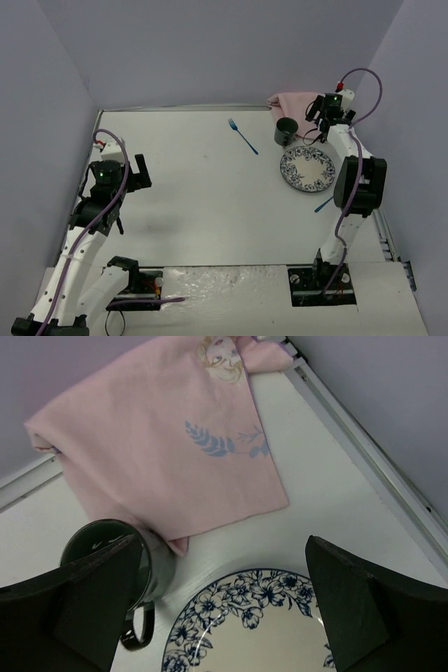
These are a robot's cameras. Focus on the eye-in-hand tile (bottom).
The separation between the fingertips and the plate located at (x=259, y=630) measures 0.194 m.
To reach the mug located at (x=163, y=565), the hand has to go left.
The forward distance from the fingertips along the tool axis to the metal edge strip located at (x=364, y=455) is 0.187 m.
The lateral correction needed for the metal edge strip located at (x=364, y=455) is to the right.
